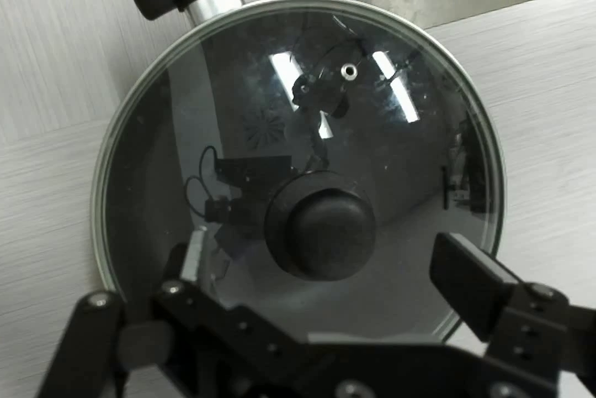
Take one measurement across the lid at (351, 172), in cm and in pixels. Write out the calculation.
True span ≈ 24.0 cm
Endpoints: (103, 145), (502, 189)
Apparent span = √((502 - 103)² + (189 - 145)²) = 401 px
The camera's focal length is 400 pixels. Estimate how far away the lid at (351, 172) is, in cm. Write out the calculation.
Distance from the camera = focal length × true span / apparent span = 400 × 24.0 / 401 = 23.9 cm
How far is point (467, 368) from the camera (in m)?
0.087
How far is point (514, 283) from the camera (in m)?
0.122
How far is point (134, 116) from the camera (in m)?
0.237
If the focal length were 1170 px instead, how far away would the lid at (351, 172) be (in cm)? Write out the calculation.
Distance from the camera = focal length × true span / apparent span = 1170 × 24.0 / 401 = 70.0 cm
